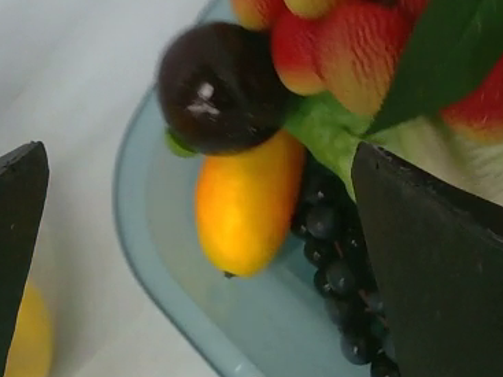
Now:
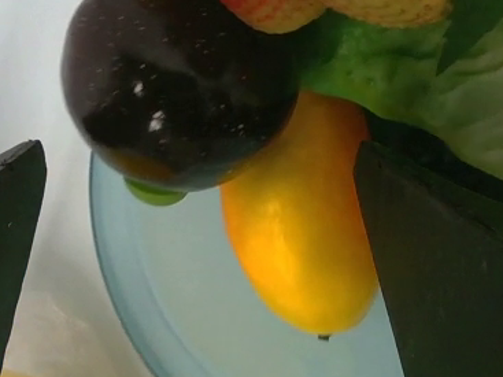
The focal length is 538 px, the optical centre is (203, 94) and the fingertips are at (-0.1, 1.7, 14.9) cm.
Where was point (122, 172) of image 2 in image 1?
[173, 127]
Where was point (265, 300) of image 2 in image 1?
[201, 238]
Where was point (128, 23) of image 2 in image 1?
[214, 52]
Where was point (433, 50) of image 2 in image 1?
[360, 134]
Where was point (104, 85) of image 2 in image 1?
[186, 76]
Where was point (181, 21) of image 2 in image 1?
[243, 63]
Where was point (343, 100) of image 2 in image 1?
[299, 142]
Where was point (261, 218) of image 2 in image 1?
[226, 188]
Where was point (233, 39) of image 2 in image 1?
[269, 85]
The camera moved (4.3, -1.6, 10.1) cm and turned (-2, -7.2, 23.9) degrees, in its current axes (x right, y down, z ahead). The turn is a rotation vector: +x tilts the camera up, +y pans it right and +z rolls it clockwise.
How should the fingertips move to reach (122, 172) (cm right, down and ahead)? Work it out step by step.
Same point in image 1: (173, 127)
Lens distortion: small
Corrected for the turn = (173, 127) rotated by (2, 7.2, -23.9) degrees = (251, 104)
Shift in x = 251 - 122 = 129 px
Pixels from centre = 251 - 203 = 48 px
Depth = (focal length · move right - pixels from centre · move ahead) / shift = (538 · 4.3 - 48 · 10.1) / 129 = (2313.4 - 484.8) / 129 = 1828.6 / 129 = 14.2 cm
Right of the camera = (x - centre x) · depth / focal length = (122 - 203) · 14.2 / 538 = -2.1 cm
Down from the camera = (y - centre y) · depth / focal length = (172 - 94) · 14.2 / 538 = 2.1 cm
Offset = (right, down, depth) - fingertips = (-2.1, 2.1, 14.2) - (-0.1, 1.7, 14.9) = (-2.0, 0.4, -0.7) cm
Between the fingers? maybe
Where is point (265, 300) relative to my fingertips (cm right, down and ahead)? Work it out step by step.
Same point in image 1: (201, 238)
Lens distortion: small
Corrected for the turn = (201, 238) rotated by (2, 7.2, -23.9) degrees = (322, 195)
Shift in y = 195 - 300 = -105 px
Pixels from centre = 195 - 94 = 101 px
Depth = (focal length · move down - pixels from centre · move ahead) / shift = (538 · (-1.6) - 101 · 10.1) / (-105) = (-860.8 - 1020.1) / (-105) = -1880.9 / (-105) = 17.9 cm
Right of the camera = (x - centre x) · depth / focal length = (265 - 203) · 17.9 / 538 = 2.1 cm
Down from the camera = (y - centre y) · depth / focal length = (300 - 94) · 17.9 / 538 = 6.9 cm
Offset = (right, down, depth) - fingertips = (2.1, 6.9, 17.9) - (-0.1, 1.7, 14.9) = (2.2, 5.2, 3.0) cm
Between the fingers? no
